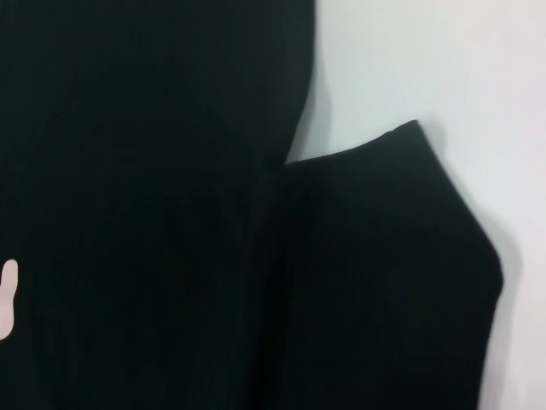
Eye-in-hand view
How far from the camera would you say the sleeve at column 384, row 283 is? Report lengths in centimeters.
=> Roughly 22.4 centimeters
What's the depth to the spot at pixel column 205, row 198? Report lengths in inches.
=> Roughly 10.9 inches
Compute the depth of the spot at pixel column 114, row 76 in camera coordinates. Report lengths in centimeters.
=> Roughly 33.6 centimeters
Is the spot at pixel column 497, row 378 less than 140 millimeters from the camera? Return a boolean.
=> False
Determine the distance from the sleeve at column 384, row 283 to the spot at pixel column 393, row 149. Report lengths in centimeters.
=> Roughly 6.4 centimeters
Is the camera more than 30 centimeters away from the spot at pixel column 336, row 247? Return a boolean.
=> False
